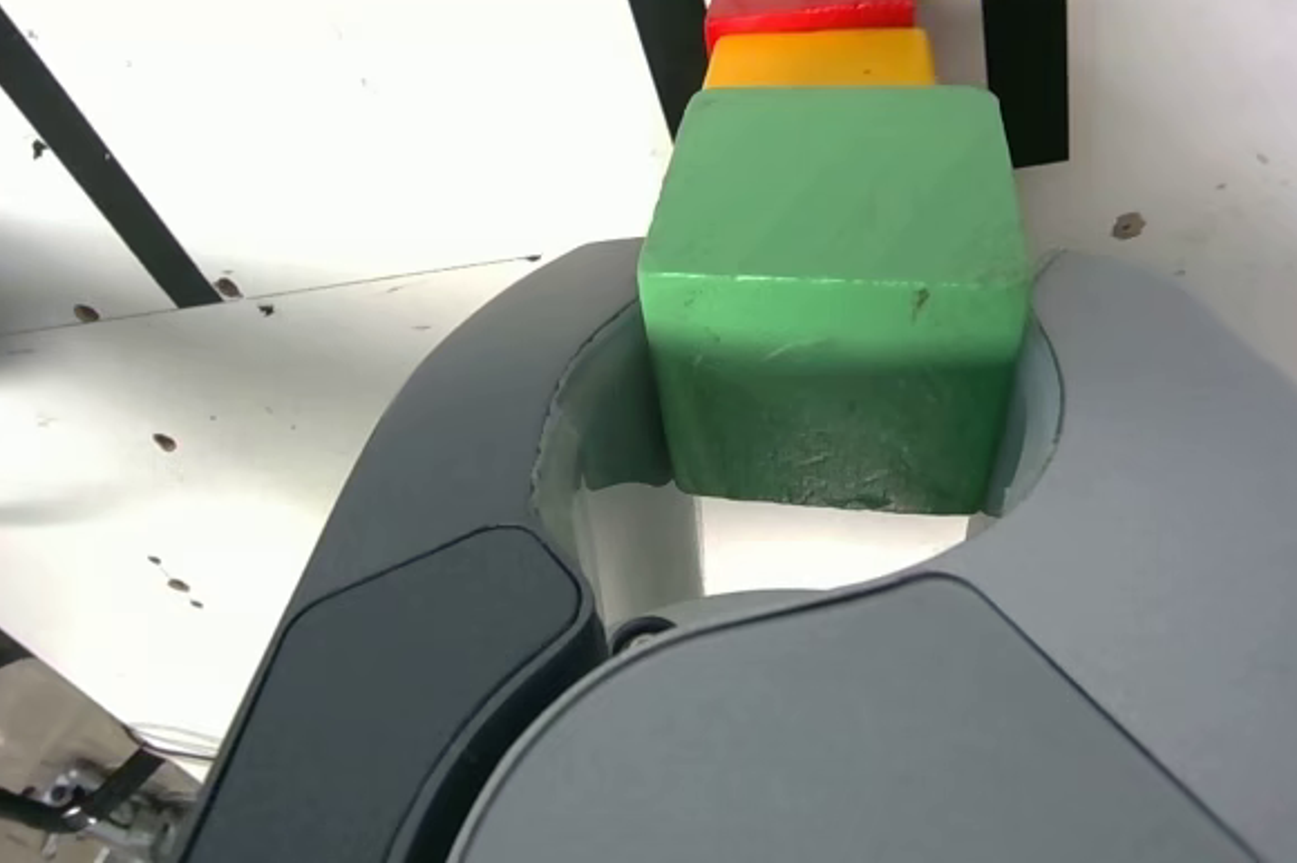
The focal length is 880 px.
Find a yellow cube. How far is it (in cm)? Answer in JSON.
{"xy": [855, 57], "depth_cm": 15.7}
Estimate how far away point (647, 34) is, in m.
0.212
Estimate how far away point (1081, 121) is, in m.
0.209
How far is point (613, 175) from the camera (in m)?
0.239
